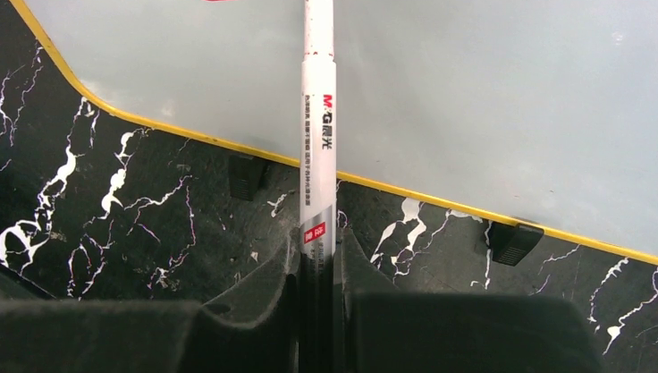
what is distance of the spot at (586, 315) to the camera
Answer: 22.2 cm
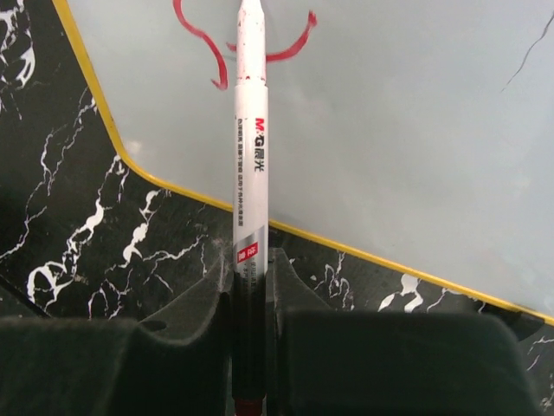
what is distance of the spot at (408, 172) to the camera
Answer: 14.9 cm
